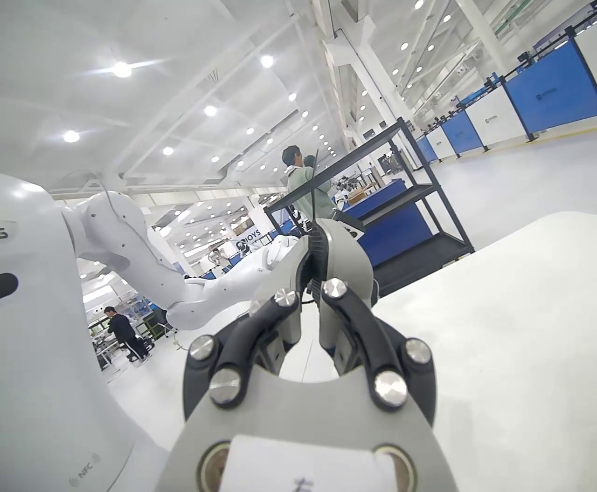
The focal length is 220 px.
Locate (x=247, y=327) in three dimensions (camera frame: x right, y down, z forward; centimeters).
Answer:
(-1.9, 3.1, 7.4)

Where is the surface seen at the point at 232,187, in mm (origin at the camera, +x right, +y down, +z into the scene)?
(-2027, -1348, 6230)

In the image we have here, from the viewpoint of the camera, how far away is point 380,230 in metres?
1.56

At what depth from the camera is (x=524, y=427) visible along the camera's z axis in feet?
0.65

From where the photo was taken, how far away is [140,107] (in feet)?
10.79

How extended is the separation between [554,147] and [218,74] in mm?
4979

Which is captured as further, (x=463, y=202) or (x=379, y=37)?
(x=379, y=37)

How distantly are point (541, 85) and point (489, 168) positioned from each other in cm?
123.7

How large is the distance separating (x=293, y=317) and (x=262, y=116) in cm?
583.4

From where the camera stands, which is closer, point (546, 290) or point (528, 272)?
point (546, 290)

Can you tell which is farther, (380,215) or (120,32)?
(120,32)

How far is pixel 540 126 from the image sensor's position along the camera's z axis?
3076mm

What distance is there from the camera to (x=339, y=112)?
615.0 cm

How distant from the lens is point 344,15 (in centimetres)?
381.7

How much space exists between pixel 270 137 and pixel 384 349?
6649 mm

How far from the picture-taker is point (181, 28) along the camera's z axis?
265.5 centimetres

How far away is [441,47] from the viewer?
5.25m
